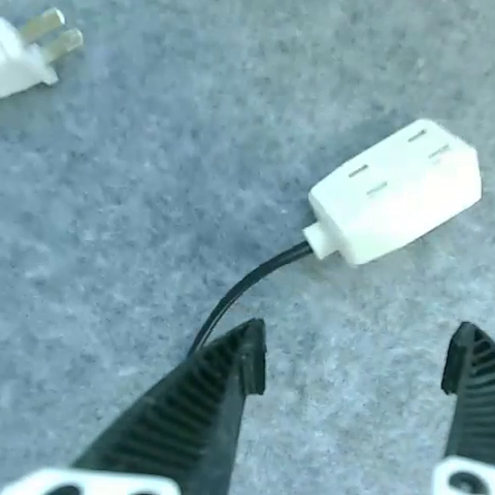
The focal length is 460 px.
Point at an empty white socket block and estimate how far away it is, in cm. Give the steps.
Position in the image: (395, 193)
Opposite edges: (309, 243), (470, 146)
Size in pixels = √((470 − 309)² + (243 − 146)²) = 188 px
Real size ≈ 5.9 cm
Distance from the camera = focal length × real size / size in pixels = 460 × 5.9 / 188 = 14.4 cm
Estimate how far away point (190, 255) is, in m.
0.160
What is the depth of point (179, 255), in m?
0.160
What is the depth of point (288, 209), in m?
0.163
